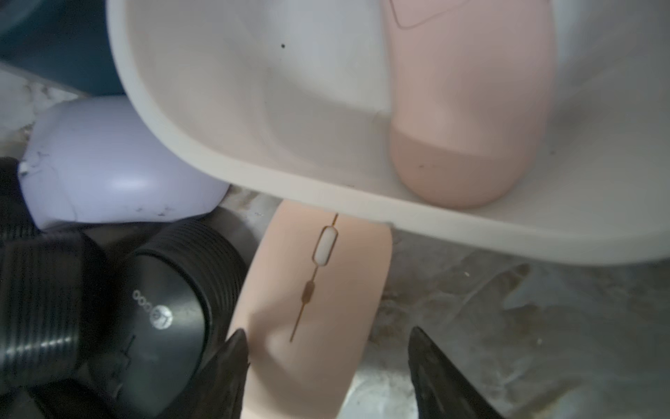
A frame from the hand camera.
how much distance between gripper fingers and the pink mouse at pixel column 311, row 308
roughly 1.6cm

